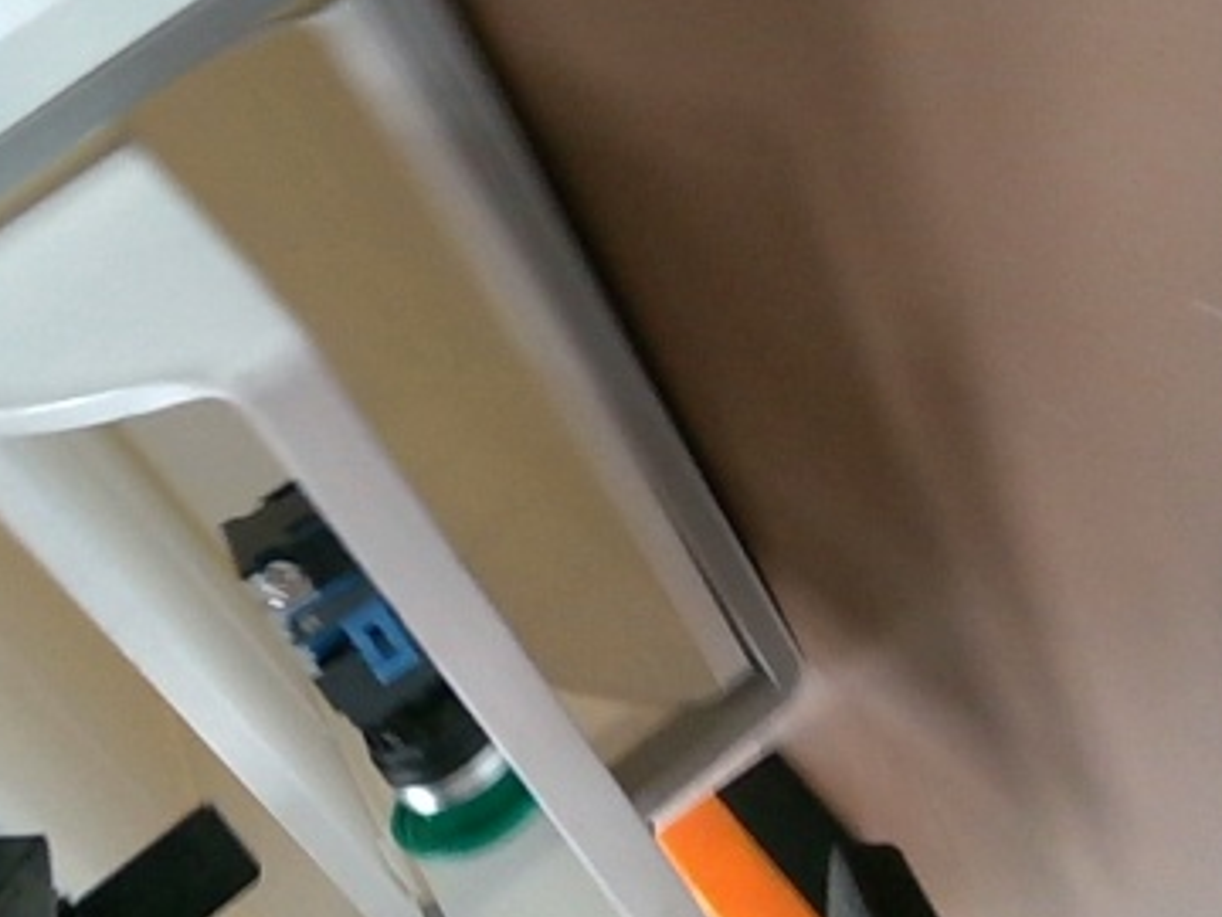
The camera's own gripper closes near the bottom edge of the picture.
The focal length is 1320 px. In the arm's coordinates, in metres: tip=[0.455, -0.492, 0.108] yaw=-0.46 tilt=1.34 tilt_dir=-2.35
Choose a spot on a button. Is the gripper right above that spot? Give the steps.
Button: pixel (412, 759)
Spot straight below the gripper: (1095, 391)
Error right in the picture ≈ -0.033 m
Error up in the picture ≈ -0.176 m
Picture right, in the arm's axes = (cos(yaw), sin(yaw)) = (cos(-0.46), sin(-0.46)) = (0.896, -0.444)
Picture up, in the arm's axes = (-sin(yaw), cos(yaw)) = (0.444, 0.896)
Move = error right * picture right + error up * picture up = -0.033 * (0.896, -0.444) + (-0.176) * (0.444, 0.896) = (-0.108, -0.143) m
Goal = tip + move = (0.455, -0.492) + (-0.108, -0.143) = (0.347, -0.635) m
Length of the move = sqrt((-0.108)^2 + (-0.143)^2) = 0.179 m
Lined up (within 0.02 m)? 0.179 >= 0.02, so no
